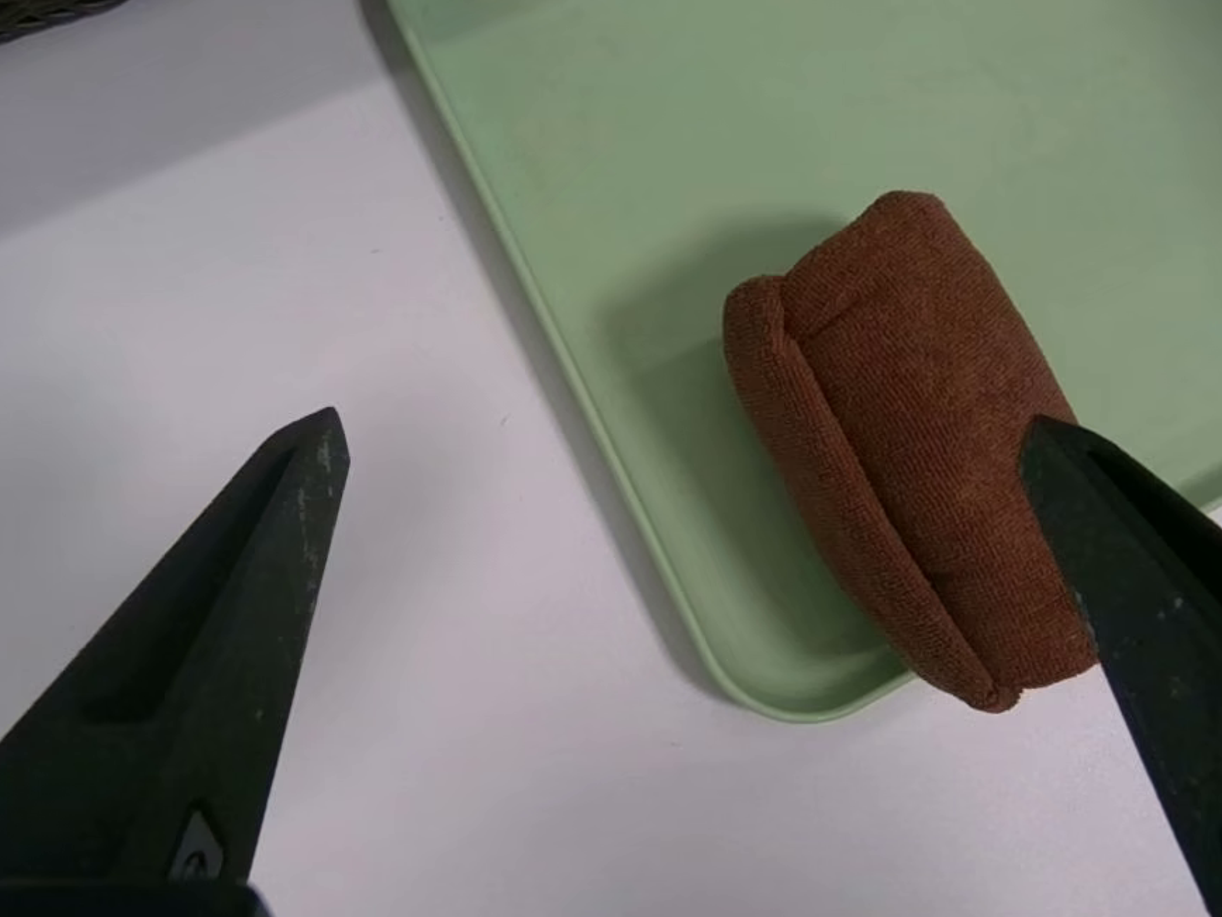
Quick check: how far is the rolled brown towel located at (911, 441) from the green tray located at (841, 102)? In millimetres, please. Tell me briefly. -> About 130 millimeters apart.
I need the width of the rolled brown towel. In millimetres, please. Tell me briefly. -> 72 millimeters, roughly.
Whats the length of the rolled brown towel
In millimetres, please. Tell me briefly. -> Roughly 120 millimeters at its longest.
